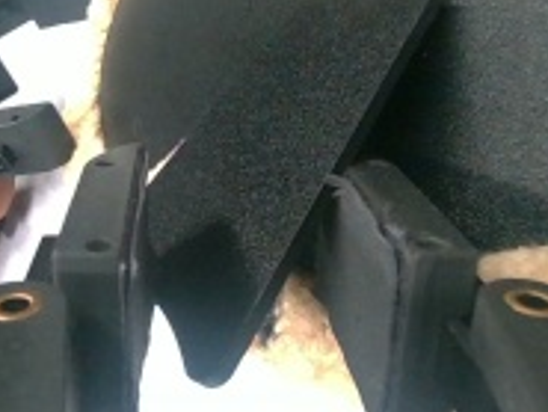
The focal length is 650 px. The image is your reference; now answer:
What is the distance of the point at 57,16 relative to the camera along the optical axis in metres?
0.256

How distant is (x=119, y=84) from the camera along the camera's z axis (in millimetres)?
254

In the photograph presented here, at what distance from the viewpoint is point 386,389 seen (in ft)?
0.272

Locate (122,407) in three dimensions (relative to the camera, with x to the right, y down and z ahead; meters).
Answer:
(-0.019, 0.024, 0.078)

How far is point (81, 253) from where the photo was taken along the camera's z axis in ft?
0.236

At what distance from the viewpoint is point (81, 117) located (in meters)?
0.276

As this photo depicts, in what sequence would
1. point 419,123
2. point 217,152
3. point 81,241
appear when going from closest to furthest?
point 81,241 < point 419,123 < point 217,152

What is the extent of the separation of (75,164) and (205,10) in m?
0.097

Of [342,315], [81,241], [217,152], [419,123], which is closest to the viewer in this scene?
[81,241]

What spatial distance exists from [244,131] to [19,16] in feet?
0.508

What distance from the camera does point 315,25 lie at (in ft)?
0.525

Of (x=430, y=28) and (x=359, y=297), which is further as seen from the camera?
(x=430, y=28)

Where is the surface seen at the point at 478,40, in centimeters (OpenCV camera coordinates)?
(3.8, -3.1, 12.5)

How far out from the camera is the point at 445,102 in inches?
4.65

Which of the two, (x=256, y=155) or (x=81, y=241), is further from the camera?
(x=256, y=155)

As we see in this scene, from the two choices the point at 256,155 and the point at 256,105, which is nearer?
the point at 256,155

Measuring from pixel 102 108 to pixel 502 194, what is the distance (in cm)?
19.0

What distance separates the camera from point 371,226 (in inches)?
3.35

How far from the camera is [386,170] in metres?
0.098

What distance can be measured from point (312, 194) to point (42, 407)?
0.055 metres

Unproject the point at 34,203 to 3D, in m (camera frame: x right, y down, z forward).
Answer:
(-0.117, -0.001, 0.302)

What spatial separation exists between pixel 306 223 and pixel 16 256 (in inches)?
9.66

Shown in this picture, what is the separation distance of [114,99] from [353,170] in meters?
0.179
